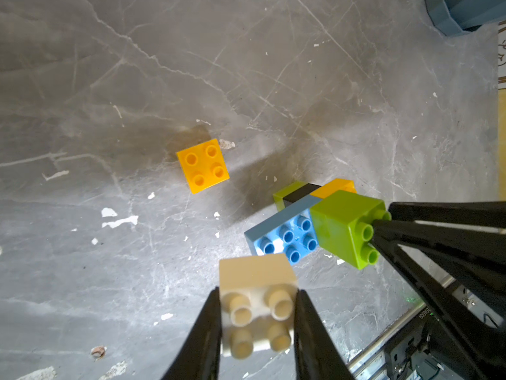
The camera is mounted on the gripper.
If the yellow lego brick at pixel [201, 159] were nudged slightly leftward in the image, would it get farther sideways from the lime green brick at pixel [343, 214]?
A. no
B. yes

B

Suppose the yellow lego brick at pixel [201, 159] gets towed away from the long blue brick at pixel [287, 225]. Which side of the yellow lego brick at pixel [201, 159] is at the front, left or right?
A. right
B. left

B

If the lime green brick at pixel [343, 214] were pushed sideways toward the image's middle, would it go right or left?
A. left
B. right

A

